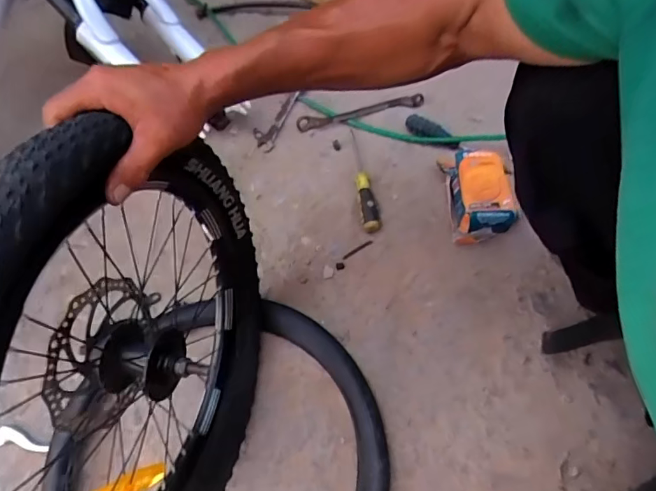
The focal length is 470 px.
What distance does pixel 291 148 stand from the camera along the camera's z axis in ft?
2.706

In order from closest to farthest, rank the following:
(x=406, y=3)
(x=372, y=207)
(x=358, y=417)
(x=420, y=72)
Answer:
(x=406, y=3) < (x=420, y=72) < (x=358, y=417) < (x=372, y=207)

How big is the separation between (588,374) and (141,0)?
0.886 m

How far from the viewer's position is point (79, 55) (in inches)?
31.96

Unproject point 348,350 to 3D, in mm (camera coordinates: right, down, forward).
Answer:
(30, 150, 671)

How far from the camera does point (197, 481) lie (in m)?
0.538

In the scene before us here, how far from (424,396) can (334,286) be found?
0.662ft

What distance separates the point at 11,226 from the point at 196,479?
0.391 m

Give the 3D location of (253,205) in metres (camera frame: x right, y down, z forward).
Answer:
(-0.124, -0.067, 0.774)

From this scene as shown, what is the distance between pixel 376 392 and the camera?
0.644 meters

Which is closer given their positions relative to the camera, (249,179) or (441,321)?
(441,321)

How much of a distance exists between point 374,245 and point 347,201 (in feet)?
0.318

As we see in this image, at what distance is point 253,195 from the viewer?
0.782m

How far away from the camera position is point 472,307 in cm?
68.7

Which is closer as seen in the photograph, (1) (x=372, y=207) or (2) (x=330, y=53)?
(2) (x=330, y=53)

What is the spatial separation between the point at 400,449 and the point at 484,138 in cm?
49.6

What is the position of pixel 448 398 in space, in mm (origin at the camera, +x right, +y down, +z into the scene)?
(165, 210, 644)

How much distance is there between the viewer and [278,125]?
85.6cm

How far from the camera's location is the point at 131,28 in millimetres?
914

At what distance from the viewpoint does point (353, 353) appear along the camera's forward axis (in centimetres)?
66.6

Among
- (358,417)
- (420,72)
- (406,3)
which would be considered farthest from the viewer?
(358,417)

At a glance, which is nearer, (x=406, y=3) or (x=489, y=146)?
(x=406, y=3)

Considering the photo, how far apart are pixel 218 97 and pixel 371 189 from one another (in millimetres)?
424
